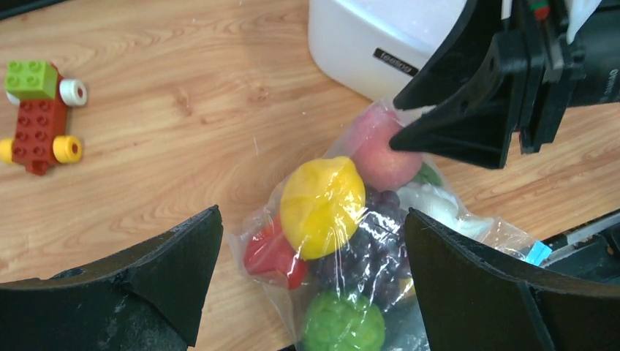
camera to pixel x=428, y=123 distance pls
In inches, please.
Estimated at 8.1in.
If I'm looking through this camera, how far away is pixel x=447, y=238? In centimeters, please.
Looks like 10.9cm.
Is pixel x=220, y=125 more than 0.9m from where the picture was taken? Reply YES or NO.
NO
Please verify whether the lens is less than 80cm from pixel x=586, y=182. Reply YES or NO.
YES
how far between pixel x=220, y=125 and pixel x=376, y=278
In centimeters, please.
roughly 23.8cm
